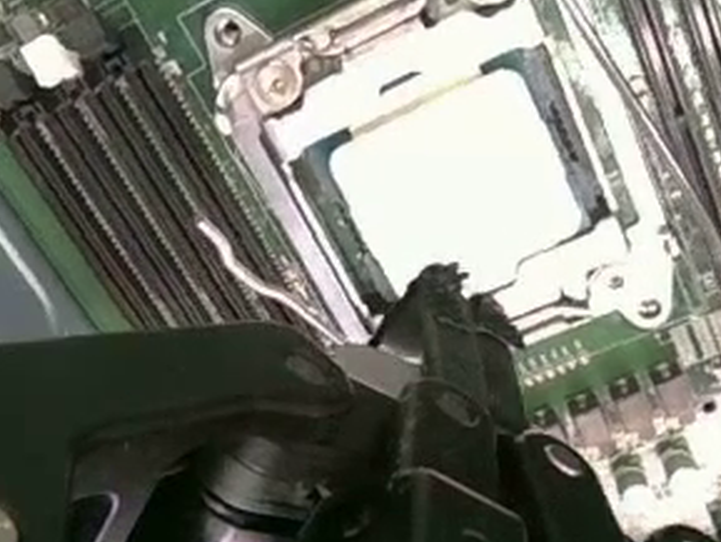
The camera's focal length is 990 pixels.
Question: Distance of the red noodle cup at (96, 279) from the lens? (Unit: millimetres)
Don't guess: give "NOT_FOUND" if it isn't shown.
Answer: NOT_FOUND

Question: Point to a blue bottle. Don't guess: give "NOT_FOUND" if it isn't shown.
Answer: NOT_FOUND

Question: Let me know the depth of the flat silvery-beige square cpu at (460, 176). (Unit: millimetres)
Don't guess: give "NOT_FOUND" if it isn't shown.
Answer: 206

